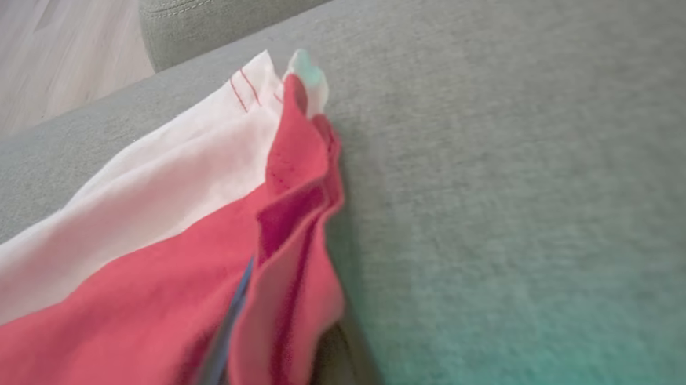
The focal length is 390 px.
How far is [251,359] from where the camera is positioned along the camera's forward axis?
6.0 centimetres

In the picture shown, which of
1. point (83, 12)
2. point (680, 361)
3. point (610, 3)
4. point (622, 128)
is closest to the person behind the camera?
point (680, 361)

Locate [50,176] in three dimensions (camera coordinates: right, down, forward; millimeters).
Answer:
(-143, -8, 171)

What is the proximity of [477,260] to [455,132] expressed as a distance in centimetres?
3.8

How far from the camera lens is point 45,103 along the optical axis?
0.987m

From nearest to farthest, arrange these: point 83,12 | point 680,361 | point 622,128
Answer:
point 680,361, point 622,128, point 83,12

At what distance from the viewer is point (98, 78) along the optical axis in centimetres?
95.6

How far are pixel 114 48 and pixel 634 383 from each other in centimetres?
123.0

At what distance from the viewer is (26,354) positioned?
9.1 centimetres

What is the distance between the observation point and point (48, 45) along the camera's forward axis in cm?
116.6

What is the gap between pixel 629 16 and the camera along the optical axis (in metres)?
0.117

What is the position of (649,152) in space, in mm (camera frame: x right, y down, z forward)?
(67, -9, 93)

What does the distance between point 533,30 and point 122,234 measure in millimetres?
140

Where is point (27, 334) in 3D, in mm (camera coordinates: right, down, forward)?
(-87, 40, 94)

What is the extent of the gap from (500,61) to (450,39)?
0.067 feet

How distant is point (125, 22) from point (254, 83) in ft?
3.901

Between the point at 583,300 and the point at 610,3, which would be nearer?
the point at 583,300

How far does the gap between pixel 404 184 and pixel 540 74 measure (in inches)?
1.91

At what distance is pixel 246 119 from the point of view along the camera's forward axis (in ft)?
0.396

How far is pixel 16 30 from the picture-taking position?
1.345 m

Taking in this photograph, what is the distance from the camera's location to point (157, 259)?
0.334 feet

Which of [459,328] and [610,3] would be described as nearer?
[459,328]

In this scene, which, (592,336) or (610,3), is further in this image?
(610,3)
